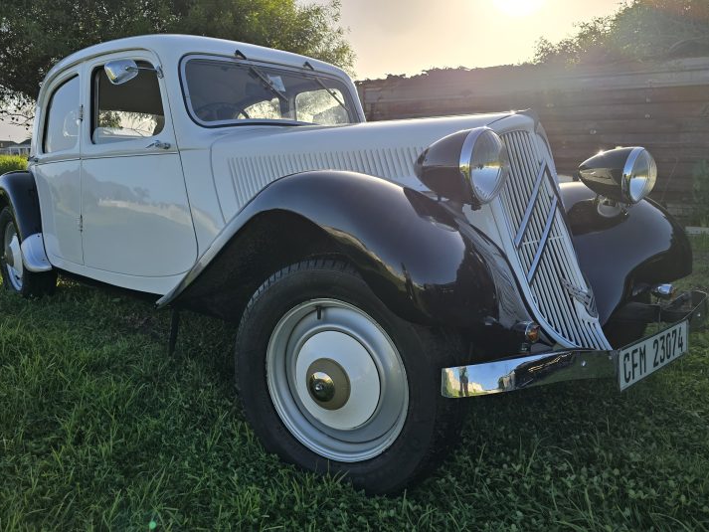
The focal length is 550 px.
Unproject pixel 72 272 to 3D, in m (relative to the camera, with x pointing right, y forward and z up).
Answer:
(-1.80, 3.46, -0.04)

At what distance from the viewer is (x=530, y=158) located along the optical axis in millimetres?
2179

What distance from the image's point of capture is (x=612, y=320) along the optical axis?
234 centimetres

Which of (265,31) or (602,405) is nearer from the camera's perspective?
(602,405)

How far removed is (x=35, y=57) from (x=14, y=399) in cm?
1136

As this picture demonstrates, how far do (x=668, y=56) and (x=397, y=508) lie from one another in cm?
916

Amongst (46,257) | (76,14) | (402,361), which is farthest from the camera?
(76,14)

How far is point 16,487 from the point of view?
1.76 metres

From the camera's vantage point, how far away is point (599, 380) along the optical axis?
8.79ft

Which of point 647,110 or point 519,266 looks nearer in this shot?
point 519,266

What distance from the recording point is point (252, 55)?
297cm

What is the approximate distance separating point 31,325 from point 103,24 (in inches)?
395

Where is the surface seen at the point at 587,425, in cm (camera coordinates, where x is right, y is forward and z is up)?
(92, 221, -63)

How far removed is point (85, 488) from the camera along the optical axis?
1.77 meters

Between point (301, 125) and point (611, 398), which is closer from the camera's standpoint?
point (611, 398)

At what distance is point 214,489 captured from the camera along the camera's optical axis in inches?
70.1

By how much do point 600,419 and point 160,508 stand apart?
1683 millimetres

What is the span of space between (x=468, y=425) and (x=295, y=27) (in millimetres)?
12753

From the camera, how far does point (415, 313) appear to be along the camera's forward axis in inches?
61.9

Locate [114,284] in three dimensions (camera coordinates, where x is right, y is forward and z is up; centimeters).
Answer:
(-136, 308, -11)

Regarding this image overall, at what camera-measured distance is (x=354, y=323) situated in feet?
5.95

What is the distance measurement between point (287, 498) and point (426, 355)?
0.65 m

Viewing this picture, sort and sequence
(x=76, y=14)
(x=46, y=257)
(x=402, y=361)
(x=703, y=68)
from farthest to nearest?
1. (x=76, y=14)
2. (x=703, y=68)
3. (x=46, y=257)
4. (x=402, y=361)
